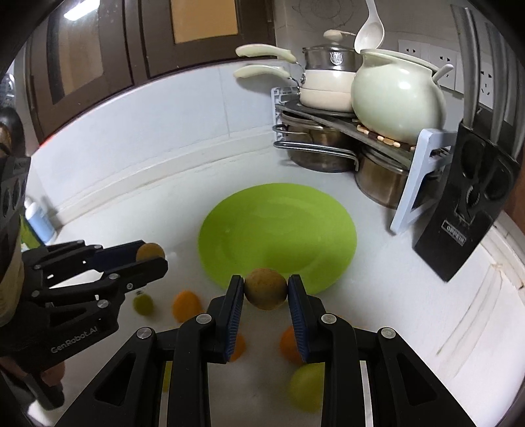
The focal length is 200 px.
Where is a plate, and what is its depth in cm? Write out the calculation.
Location: (230, 223)
Edge pixels: (198, 232), (357, 242)
Span in the image = sqrt((357 - 198)^2 + (242 - 232)^2) = 159 px
Physical span: about 22.0 cm
Distance from the camera = focal length * physical span / span in the image = 200 * 22.0 / 159 = 27.7 cm
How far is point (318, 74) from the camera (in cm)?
29.7
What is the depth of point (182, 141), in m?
0.444
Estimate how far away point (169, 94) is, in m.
0.355
